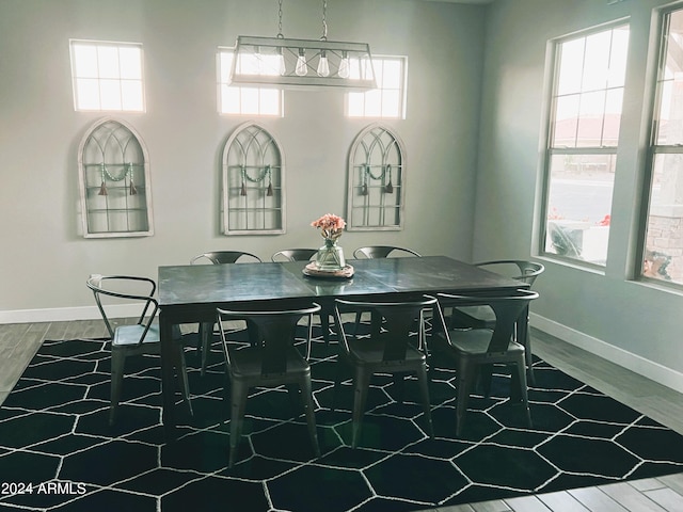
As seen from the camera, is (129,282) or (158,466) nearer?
(158,466)

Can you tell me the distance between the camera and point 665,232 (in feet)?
13.1

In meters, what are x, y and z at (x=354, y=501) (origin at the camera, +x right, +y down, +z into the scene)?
(0.06, 1.08, 2.56)

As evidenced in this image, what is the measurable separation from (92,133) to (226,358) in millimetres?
3141

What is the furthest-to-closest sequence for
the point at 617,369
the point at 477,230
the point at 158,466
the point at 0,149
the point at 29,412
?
the point at 477,230, the point at 0,149, the point at 617,369, the point at 29,412, the point at 158,466

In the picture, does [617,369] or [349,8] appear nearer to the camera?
[617,369]

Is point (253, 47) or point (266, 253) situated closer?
point (253, 47)

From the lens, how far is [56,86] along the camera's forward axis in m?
5.05

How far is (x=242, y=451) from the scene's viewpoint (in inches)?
117

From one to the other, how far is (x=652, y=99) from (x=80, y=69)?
464cm

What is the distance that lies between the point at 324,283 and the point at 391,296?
18.0 inches

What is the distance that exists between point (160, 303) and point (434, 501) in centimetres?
164

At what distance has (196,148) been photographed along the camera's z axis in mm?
5430

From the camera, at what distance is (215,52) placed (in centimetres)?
533

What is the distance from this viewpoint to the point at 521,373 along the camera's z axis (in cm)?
326

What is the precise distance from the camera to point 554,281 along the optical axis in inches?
198

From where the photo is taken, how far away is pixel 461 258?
6.31m

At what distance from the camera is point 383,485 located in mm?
2686

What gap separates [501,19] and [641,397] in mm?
3743

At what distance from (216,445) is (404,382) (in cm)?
140

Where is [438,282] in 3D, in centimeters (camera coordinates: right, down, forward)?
(60, 16, 363)

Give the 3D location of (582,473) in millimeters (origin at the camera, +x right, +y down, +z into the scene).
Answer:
(1163, 1050, 2826)

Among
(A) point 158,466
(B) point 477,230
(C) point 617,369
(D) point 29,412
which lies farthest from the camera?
(B) point 477,230
